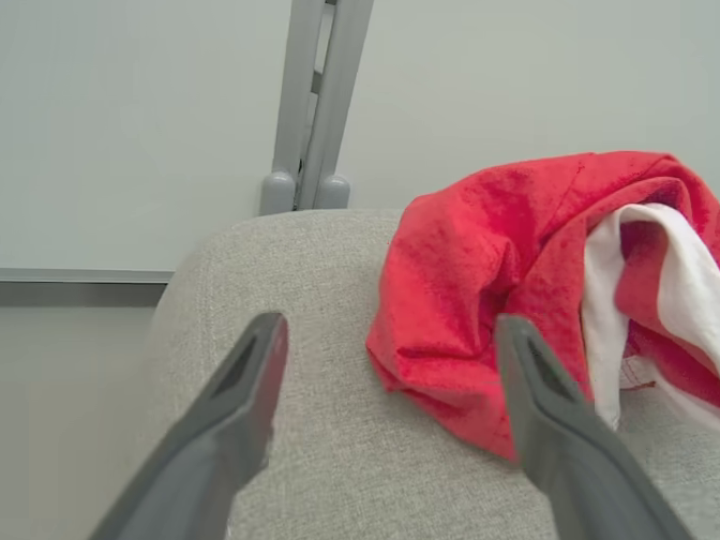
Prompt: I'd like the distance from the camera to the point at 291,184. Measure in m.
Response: 0.642 metres

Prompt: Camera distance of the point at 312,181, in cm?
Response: 65.9 centimetres

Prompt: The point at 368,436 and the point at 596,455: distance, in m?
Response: 0.167 metres

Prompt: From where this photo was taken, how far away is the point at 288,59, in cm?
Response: 56.5 centimetres

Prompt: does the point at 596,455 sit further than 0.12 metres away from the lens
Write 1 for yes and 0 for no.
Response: 0

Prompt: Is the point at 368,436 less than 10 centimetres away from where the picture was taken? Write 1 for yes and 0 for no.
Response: 0

